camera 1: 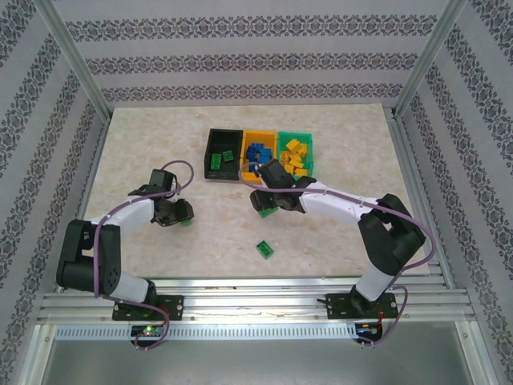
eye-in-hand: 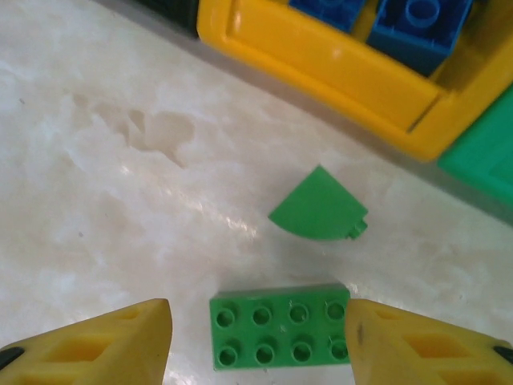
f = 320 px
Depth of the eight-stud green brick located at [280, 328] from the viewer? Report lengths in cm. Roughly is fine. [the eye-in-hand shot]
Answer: Approx. 14 centimetres
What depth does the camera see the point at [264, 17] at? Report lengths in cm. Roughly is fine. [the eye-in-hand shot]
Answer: Approx. 13 centimetres
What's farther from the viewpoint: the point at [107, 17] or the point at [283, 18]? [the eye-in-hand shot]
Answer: The point at [107, 17]
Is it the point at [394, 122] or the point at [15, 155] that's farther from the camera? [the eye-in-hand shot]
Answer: The point at [15, 155]
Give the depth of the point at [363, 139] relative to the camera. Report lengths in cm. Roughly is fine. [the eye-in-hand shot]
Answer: Approx. 16 centimetres
